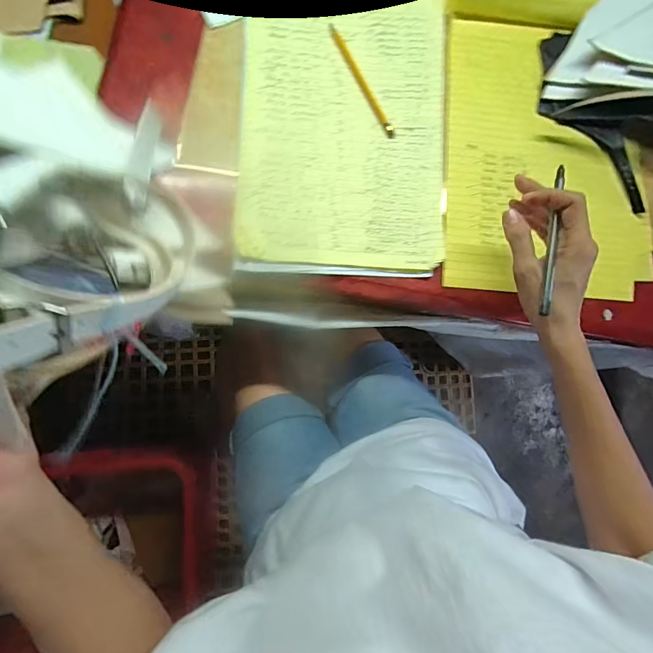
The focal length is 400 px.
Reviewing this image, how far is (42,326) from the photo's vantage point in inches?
6.46

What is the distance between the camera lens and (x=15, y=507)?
0.672 ft

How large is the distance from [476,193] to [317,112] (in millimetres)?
199

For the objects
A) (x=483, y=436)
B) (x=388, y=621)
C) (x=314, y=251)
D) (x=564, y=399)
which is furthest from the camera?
(x=483, y=436)

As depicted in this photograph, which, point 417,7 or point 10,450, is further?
point 417,7

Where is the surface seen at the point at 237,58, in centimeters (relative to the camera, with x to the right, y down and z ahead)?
(-10.0, -30.1, 45.4)

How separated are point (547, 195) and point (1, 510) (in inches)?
16.81

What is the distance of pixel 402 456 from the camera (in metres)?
0.473

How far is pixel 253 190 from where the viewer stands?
0.432m

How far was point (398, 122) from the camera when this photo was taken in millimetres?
451

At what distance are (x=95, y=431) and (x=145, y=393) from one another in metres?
0.140

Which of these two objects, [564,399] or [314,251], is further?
[314,251]

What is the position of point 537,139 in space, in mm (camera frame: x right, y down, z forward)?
(246, -218, 470)

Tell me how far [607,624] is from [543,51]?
0.565 metres

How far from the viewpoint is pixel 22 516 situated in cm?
21.0

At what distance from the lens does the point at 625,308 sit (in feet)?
1.484

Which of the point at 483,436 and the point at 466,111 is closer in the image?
the point at 466,111

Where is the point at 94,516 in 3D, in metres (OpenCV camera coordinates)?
(-0.536, 0.437, 0.931)

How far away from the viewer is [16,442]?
0.199 metres

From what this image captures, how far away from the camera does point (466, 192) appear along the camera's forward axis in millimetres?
454

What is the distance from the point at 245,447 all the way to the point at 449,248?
0.366 m

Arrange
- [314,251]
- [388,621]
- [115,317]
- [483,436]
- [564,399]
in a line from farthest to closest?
[483,436]
[314,251]
[564,399]
[388,621]
[115,317]
